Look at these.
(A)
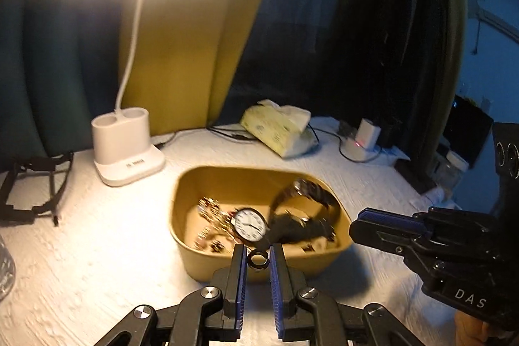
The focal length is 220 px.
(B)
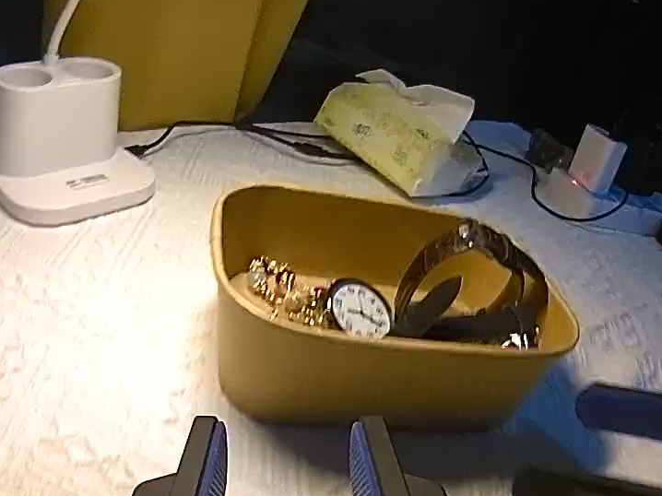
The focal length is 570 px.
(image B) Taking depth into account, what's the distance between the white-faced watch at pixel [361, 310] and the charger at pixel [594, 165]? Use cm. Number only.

35.7

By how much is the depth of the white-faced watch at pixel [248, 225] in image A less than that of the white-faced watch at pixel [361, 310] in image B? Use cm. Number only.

5.0

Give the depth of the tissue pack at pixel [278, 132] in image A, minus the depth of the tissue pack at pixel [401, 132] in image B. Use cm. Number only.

-5.8

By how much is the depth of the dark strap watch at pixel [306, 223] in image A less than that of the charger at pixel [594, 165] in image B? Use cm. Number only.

28.0

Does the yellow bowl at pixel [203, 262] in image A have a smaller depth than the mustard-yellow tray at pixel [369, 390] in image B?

yes

